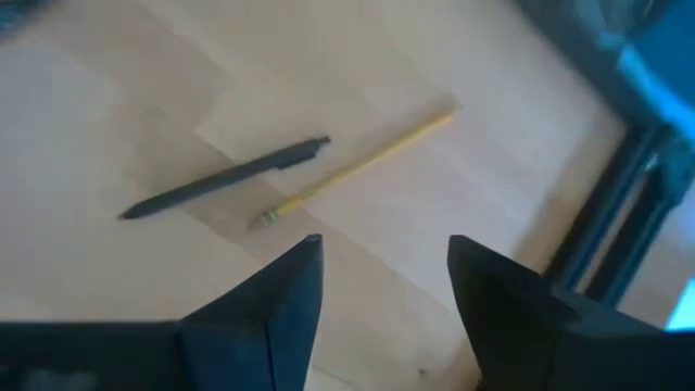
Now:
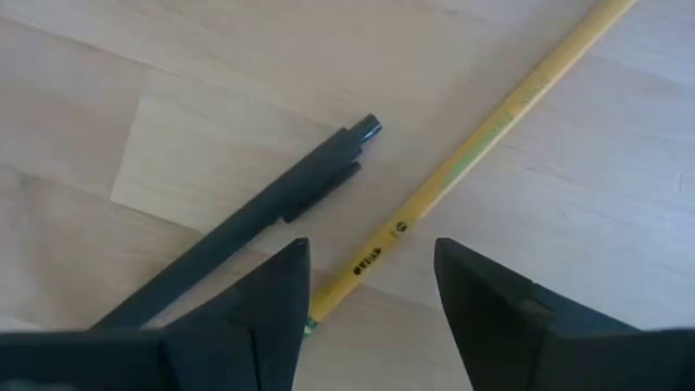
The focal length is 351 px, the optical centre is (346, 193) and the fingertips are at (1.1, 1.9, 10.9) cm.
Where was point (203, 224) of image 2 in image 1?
[235, 156]
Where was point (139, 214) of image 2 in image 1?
[204, 143]
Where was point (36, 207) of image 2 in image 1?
[152, 125]
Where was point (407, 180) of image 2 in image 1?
[338, 163]
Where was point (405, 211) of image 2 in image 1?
[332, 180]
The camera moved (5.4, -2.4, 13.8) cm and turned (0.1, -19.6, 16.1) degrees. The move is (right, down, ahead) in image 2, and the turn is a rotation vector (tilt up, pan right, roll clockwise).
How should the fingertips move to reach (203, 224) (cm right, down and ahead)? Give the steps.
In image 1: (235, 156)
Lens distortion: small
Without the rotation = (235, 156) rotated by (-0.1, 19.6, -16.1) degrees = (352, 173)
Disparity in x = 352 - 203 = 149 px
Pixels from centre = 352 - 346 = 6 px
Depth = (focal length * move right - pixels from centre * move ahead) / disparity = (351 * 5.4 - 6 * 13.8) / 149 = (1895.4 - 82.8) / 149 = 1812.6 / 149 = 12.2 cm
Right of the camera = (x - centre x) * depth / focal length = (203 - 346) * 12.2 / 351 = -5.0 cm
Down from the camera = (y - centre y) * depth / focal length = (224 - 193) * 12.2 / 351 = 1.1 cm
Offset = (right, down, depth) - fingertips = (-5.0, 1.1, 12.2) - (1.1, 1.9, 10.9) = (-6.1, -0.8, 1.3) cm
Between the fingers? no
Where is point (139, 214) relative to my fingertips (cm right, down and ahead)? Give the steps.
In image 1: (204, 143)
Lens distortion: small
Without the rotation = (204, 143) rotated by (-0.1, 19.6, -16.1) degrees = (322, 170)
Disparity in x = 322 - 139 = 183 px
Pixels from centre = 322 - 346 = -24 px
Depth = (focal length * move right - pixels from centre * move ahead) / disparity = (351 * 5.4 - (-24) * 13.8) / 183 = (1895.4 - (-331.2)) / 183 = 2226.6 / 183 = 12.2 cm
Right of the camera = (x - centre x) * depth / focal length = (139 - 346) * 12.2 / 351 = -7.2 cm
Down from the camera = (y - centre y) * depth / focal length = (214 - 193) * 12.2 / 351 = 0.7 cm
Offset = (right, down, depth) - fingertips = (-7.2, 0.7, 12.2) - (1.1, 1.9, 10.9) = (-8.3, -1.2, 1.3) cm
Between the fingers? no
